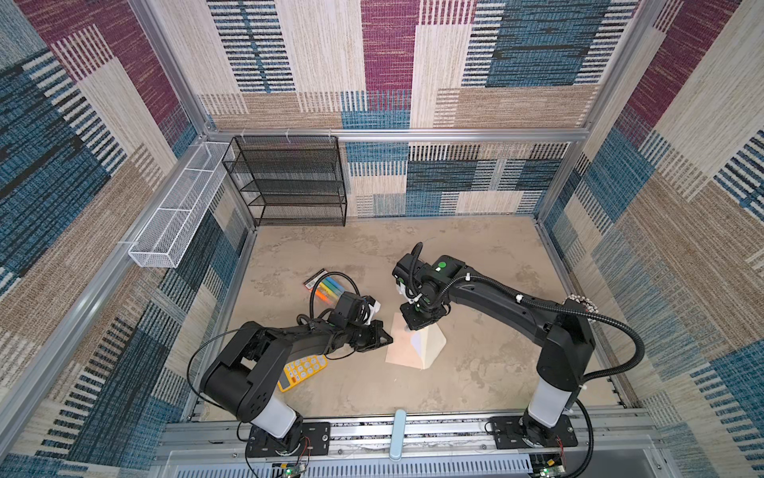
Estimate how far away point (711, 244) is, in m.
0.608
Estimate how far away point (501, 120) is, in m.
0.952
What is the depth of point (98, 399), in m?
0.598
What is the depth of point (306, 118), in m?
0.927
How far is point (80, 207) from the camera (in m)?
0.565
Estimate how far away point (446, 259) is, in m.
0.605
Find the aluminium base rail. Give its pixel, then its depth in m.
(468, 439), 0.750 m
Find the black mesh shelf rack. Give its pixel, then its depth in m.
(283, 180), 1.112 m
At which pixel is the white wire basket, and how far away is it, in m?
(162, 242), 0.711 m
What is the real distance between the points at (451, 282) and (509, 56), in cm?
65.2
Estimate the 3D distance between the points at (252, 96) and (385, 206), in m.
0.580
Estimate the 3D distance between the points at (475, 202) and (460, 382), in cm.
69.2
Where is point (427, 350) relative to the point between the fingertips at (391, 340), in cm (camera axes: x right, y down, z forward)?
10.7, 3.1, 0.7
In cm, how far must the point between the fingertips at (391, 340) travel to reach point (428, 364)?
12.2
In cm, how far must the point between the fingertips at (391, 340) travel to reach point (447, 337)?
16.2
